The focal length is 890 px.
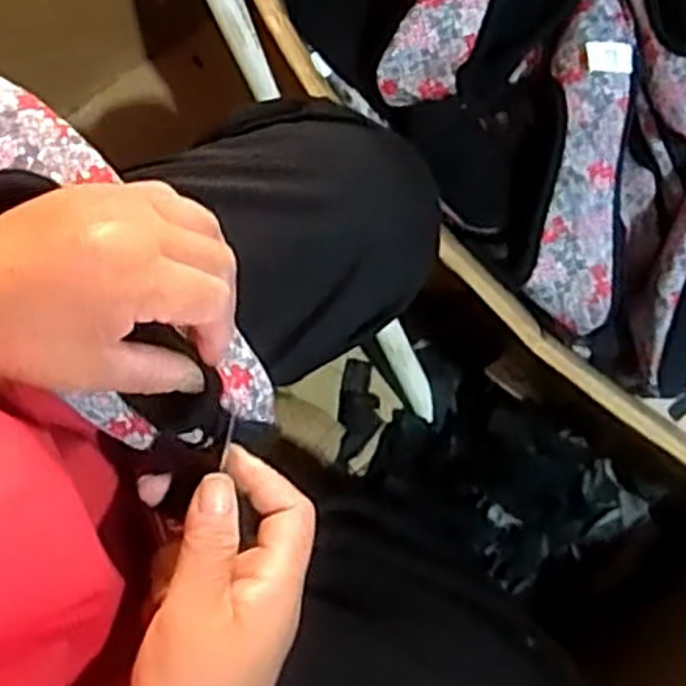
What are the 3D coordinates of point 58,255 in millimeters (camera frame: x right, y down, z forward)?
(-110, -34, 335)

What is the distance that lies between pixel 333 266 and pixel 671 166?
0.364 metres

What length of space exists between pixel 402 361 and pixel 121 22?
16.11 inches

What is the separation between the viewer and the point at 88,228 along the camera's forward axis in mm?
344

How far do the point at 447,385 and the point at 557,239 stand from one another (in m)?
0.245

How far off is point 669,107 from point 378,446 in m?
0.396

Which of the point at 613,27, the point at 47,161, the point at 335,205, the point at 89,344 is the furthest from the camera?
the point at 613,27

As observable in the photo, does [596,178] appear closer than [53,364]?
No

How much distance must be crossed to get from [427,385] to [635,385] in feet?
0.679

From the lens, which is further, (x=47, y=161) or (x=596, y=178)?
(x=596, y=178)

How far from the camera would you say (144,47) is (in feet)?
2.770

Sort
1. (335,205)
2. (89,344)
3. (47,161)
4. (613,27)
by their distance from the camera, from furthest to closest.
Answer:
(613,27) > (335,205) > (47,161) > (89,344)

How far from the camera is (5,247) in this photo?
13.58 inches

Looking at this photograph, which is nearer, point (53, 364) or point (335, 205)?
point (53, 364)

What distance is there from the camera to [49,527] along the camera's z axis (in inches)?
12.56

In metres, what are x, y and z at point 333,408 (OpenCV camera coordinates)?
(-0.010, 0.061, 0.863)

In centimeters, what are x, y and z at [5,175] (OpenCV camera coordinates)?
(-15.9, -7.9, 40.3)

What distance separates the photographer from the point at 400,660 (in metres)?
0.524

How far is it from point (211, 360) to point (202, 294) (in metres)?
0.051

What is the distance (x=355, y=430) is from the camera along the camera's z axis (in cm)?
86.7

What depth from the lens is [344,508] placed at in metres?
0.606

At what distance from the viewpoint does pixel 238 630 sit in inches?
14.16

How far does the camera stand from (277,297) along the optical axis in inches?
18.85
